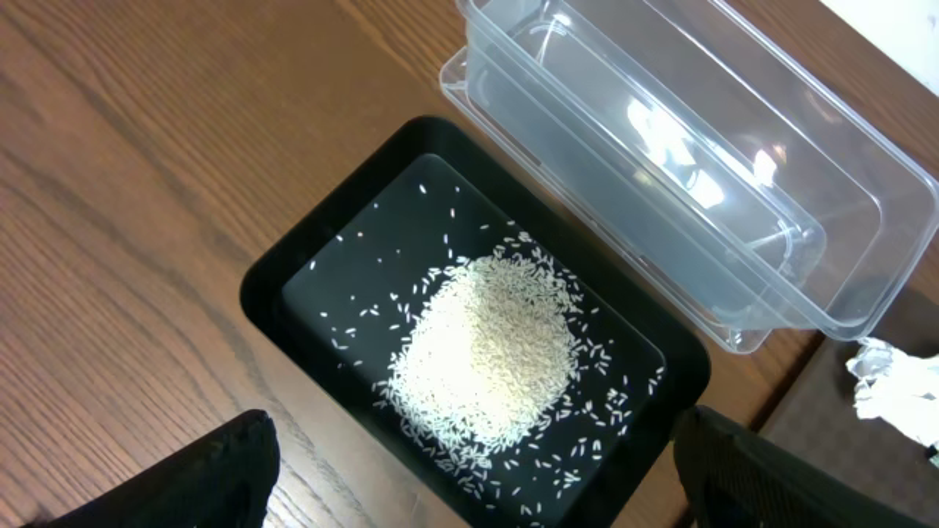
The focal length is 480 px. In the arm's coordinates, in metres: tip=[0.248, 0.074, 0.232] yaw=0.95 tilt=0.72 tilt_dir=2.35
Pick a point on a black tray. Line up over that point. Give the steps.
Black tray: pixel (429, 159)
Where the gripper would land: (418, 399)
Offset right in the picture ~ 0.000 m
Offset up in the picture ~ 0.178 m
Picture right, in the arm's axes = (cos(yaw), sin(yaw)) = (cos(0.95), sin(0.95)) = (0.582, 0.813)
Picture up, in the arm's axes = (-sin(yaw), cos(yaw)) = (-0.813, 0.582)
Move = offset right * picture right + offset up * picture up = 0.000 * (0.582, 0.813) + 0.178 * (-0.813, 0.582) = (-0.145, 0.104) m
Target = tip + move = (0.248, 0.074) + (-0.145, 0.104) = (0.103, 0.178) m
Distance to move = sqrt((-0.145)**2 + 0.104**2) = 0.178 m
Lined up before the move (within 0.02 m)? 0.178 >= 0.02, so no
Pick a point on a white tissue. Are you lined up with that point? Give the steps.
White tissue: pixel (898, 386)
Where the gripper would land: (418, 399)
Offset right in the picture ~ 0.345 m
Offset up in the picture ~ 0.013 m
Picture right, in the arm's axes = (cos(yaw), sin(yaw)) = (cos(0.95), sin(0.95)) = (0.582, 0.813)
Picture up, in the arm's axes = (-sin(yaw), cos(yaw)) = (-0.813, 0.582)
Move = offset right * picture right + offset up * picture up = 0.345 * (0.582, 0.813) + 0.013 * (-0.813, 0.582) = (0.190, 0.288) m
Target = tip + move = (0.248, 0.074) + (0.190, 0.288) = (0.438, 0.362) m
Distance to move = sqrt(0.190**2 + 0.288**2) = 0.345 m
Lined up (within 0.02 m)? 0.345 >= 0.02, so no
